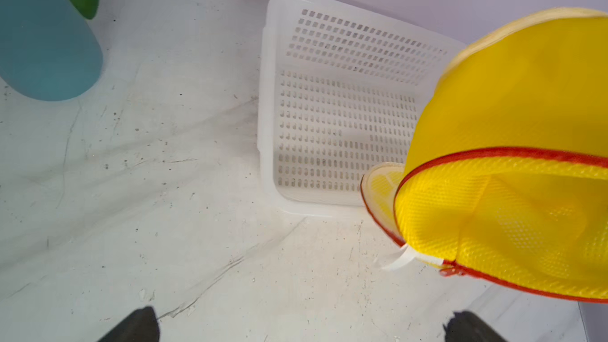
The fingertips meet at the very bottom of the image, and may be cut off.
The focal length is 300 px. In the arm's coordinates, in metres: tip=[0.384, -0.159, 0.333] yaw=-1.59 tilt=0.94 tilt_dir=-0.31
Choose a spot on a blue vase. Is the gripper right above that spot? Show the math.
Blue vase: pixel (0, 12)
Where the gripper would land: (212, 307)
Offset right in the image ~ -0.195 m
Offset up in the image ~ 0.194 m
Image right, in the arm's axes = (cos(yaw), sin(yaw)) = (cos(-1.59), sin(-1.59)) = (-0.019, -1.000)
Image up, in the arm's axes = (-sin(yaw), cos(yaw)) = (1.000, -0.019)
Move = offset right * image right + offset up * image up = -0.195 * (-0.019, -1.000) + 0.194 * (1.000, -0.019) = (0.198, 0.191) m
Target = tip + move = (0.384, -0.159) + (0.198, 0.191) = (0.582, 0.032) m
Length of the move = sqrt(0.198**2 + 0.191**2) = 0.275 m
Lined up (within 0.02 m)? 0.275 >= 0.02, so no
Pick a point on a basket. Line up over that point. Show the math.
Basket: pixel (270, 100)
Where the gripper would land: (212, 307)
Offset right in the image ~ 0.026 m
Offset up in the image ~ 0.198 m
Image right, in the arm's axes = (cos(yaw), sin(yaw)) = (cos(-1.59), sin(-1.59)) = (-0.019, -1.000)
Image up, in the arm's axes = (-sin(yaw), cos(yaw)) = (1.000, -0.019)
Move = offset right * image right + offset up * image up = 0.026 * (-0.019, -1.000) + 0.198 * (1.000, -0.019) = (0.198, -0.030) m
Target = tip + move = (0.384, -0.159) + (0.198, -0.030) = (0.582, -0.189) m
Length of the move = sqrt(0.198**2 + (-0.030)**2) = 0.200 m
Lined up before moving (within 0.02 m)? 0.200 >= 0.02, so no
